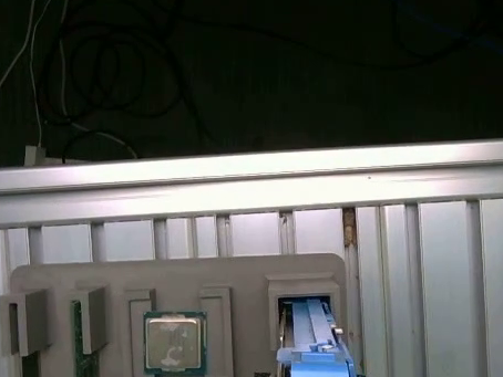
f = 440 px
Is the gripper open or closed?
Can't tell; its fingers aren't clearly visible.
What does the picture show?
A grey fixture holding a processor chip and a blue part sits on a ribbed metal surface, with loose cables in the dark area beyond.
Guess how far the object at (311,328) is from the lens. Measure in mm.
roughly 183 millimeters
